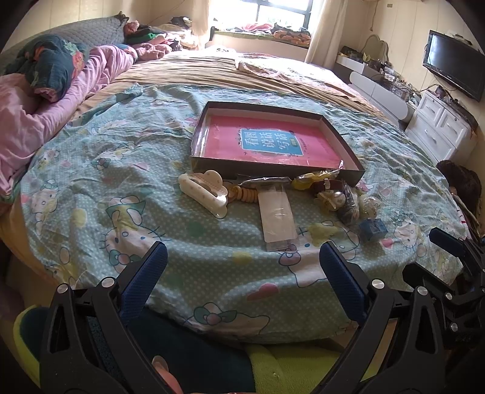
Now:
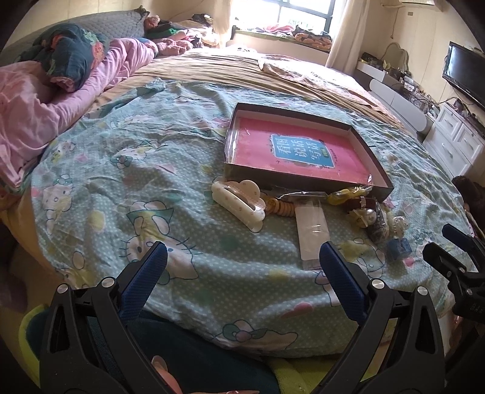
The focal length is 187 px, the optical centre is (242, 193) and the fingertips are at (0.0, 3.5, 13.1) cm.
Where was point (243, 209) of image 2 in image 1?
[206, 196]
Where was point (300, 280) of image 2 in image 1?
[264, 261]
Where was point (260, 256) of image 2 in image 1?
[225, 240]
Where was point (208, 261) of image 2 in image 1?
[175, 245]
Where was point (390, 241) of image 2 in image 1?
[362, 222]
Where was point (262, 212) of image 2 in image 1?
[224, 198]
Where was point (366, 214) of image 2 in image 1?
[334, 197]
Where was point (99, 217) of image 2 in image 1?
[81, 214]
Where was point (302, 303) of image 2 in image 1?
[267, 284]
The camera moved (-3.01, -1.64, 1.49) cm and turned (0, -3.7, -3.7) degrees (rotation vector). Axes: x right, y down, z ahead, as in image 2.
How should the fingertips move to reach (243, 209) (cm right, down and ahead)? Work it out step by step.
Match in image 1: (206, 196)
Lens distortion: small
Corrected for the turn = (206, 196) rotated by (0, 3.7, 3.7) degrees = (218, 194)
Shift in x = 218 - 243 = -25 px
Pixels from centre = 218 - 242 = -24 px
Depth = (focal length × move right - pixels from centre × move ahead) / shift = (187 × (-3.01) - (-24) × 1.49) / (-25) = (-562.87 - (-35.76)) / (-25) = -527.11 / (-25) = 21.1 cm
Right of the camera = (x - centre x) × depth / focal length = (243 - 242) × 21.1 / 187 = 0.1 cm
Down from the camera = (y - centre y) × depth / focal length = (209 - 193) × 21.1 / 187 = 1.8 cm
Offset = (right, down, depth) - fingertips = (0.1, 1.8, 21.1) - (0.0, 3.5, 13.1) = (0.1, -1.7, 8.0) cm
Between the fingers? no
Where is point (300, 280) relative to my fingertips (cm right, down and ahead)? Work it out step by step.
Match in image 1: (264, 261)
Lens distortion: too large to triangulate
Estimated depth ≈ 17.4 cm
Right of the camera ≈ 6.1 cm
Down from the camera ≈ 9.1 cm
Offset = (right, down, depth) - fingertips = (6.1, 9.1, 17.4) - (0.0, 3.5, 13.1) = (6.1, 5.6, 4.3) cm
Between the fingers? no
